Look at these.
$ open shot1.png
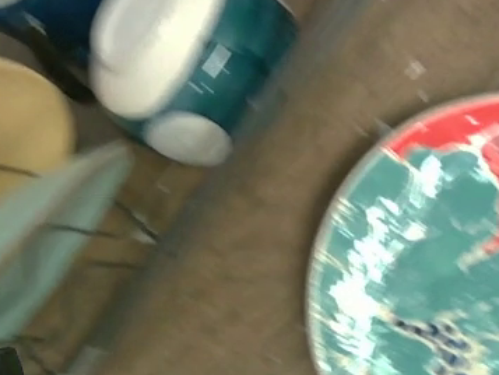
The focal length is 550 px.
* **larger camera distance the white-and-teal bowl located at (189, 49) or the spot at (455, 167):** The spot at (455, 167).
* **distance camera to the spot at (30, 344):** 376 mm.
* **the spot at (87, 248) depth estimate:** 372 mm.
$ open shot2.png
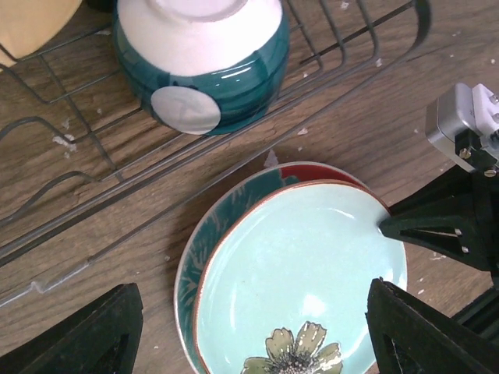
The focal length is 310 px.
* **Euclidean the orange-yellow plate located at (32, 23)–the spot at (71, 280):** 172 mm.
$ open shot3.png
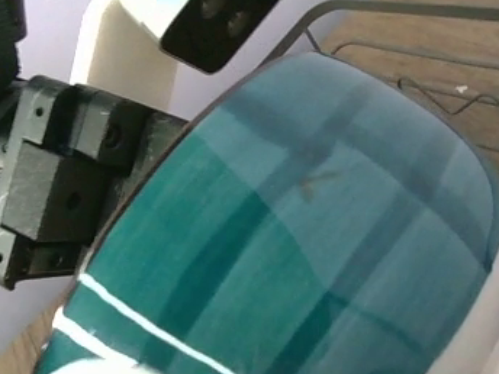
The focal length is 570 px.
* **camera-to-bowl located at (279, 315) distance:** 75 mm.
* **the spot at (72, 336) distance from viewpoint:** 81 mm.
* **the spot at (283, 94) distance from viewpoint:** 93 mm.
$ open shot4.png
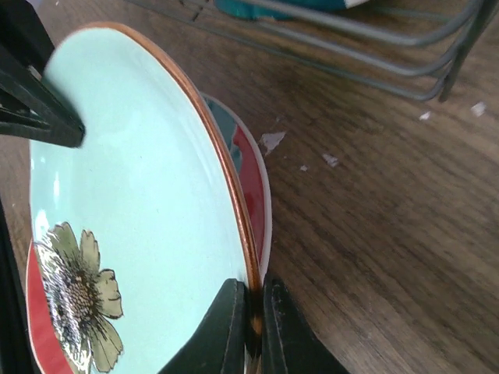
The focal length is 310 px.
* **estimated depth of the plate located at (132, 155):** 143 mm.
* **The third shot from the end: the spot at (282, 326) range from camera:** 260 mm.
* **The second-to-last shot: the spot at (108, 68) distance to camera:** 192 mm.
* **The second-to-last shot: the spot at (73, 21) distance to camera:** 590 mm.
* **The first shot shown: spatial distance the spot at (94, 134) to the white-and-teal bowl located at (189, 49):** 155 mm.
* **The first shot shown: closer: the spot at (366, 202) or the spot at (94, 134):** The spot at (366, 202).
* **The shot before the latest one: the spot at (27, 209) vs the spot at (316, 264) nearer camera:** The spot at (316, 264).
